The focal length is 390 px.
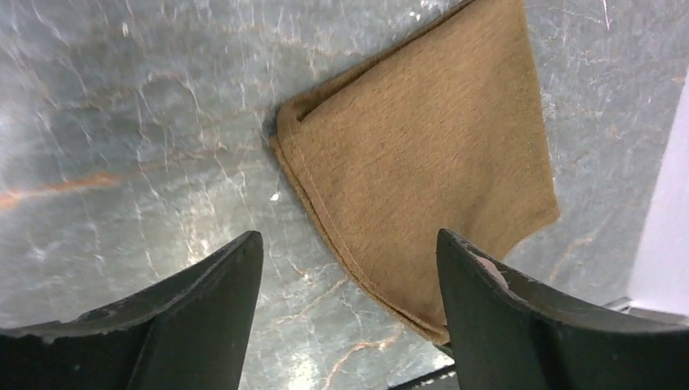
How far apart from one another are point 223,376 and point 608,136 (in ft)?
1.803

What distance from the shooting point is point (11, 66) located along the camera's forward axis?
145 mm

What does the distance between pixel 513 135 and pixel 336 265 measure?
19.7 centimetres

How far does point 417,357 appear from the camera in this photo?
34.2 centimetres

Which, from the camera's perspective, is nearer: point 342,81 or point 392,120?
point 342,81

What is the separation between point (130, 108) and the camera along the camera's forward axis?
0.170m

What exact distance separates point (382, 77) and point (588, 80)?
12.59 inches

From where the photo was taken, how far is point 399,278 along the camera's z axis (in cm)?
29.4

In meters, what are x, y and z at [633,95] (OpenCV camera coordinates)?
(0.392, -0.136, 0.513)

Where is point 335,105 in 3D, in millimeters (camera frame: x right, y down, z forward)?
(-5, -50, 216)

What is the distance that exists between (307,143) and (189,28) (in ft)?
0.254

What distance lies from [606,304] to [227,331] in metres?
0.720

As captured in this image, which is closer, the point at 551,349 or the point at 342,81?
the point at 551,349

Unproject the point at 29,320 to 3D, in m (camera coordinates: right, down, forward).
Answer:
(-0.133, 0.053, 0.167)

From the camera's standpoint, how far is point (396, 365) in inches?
12.85

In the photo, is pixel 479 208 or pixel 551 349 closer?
pixel 551 349

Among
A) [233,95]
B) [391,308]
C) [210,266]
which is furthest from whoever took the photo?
[391,308]

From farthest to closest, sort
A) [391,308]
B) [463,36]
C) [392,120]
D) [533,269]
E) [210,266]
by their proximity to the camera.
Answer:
[533,269], [391,308], [463,36], [392,120], [210,266]

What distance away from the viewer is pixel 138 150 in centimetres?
17.6

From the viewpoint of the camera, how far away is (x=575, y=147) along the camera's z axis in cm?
43.9

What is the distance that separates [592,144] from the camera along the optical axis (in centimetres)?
46.7

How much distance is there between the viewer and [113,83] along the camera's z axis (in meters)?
0.165

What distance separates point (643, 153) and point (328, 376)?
0.597 meters
